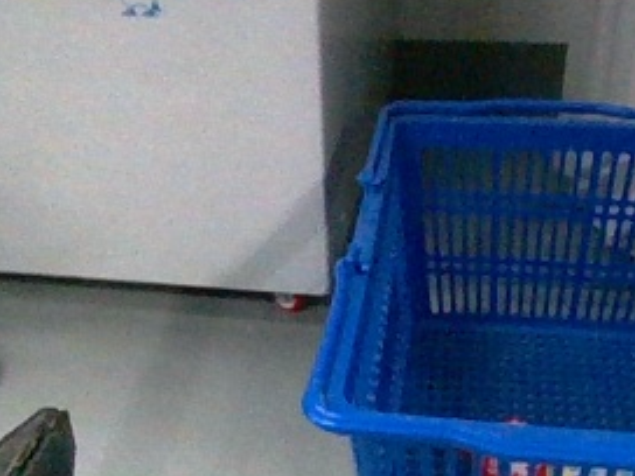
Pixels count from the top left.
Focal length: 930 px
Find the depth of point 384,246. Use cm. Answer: 73.3 centimeters or so.
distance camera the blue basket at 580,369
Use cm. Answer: The blue basket at 580,369 sits about 87.8 centimeters away.
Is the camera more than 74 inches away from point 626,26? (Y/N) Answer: N
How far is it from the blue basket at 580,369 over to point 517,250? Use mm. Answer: Looks like 129 millimeters.
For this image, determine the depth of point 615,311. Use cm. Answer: 90.3 centimeters from the camera.
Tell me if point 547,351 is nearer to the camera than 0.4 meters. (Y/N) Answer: N
